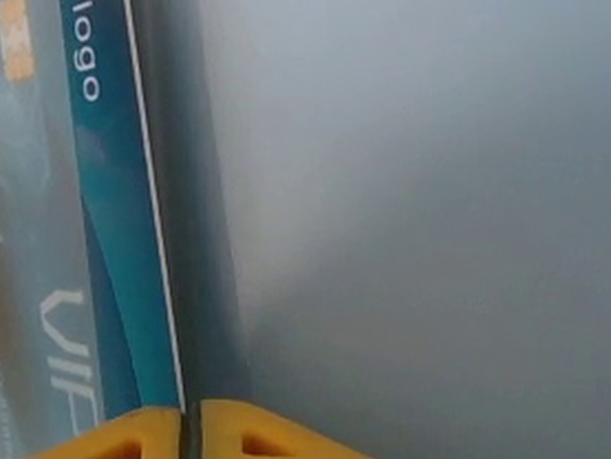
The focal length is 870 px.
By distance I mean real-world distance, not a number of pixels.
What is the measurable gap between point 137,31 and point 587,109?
56 mm

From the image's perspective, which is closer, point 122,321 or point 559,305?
point 559,305

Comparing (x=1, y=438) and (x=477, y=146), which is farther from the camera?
(x=1, y=438)

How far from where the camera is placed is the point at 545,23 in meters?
0.074

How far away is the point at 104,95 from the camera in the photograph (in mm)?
101

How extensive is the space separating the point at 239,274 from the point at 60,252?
0.080ft

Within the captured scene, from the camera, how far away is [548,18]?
0.074 metres

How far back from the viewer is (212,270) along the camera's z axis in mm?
105

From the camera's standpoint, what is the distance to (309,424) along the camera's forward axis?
0.331 feet

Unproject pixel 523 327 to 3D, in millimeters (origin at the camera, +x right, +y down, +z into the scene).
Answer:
(19, 8, 82)

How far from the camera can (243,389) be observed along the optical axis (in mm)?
107

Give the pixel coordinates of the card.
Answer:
[60, 193]

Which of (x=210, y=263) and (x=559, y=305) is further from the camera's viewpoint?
(x=210, y=263)

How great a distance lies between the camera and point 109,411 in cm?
10.7

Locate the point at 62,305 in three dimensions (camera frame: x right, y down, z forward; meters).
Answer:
(-0.031, 0.010, 0.110)

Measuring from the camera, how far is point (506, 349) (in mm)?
83

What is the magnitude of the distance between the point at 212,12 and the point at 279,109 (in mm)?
15
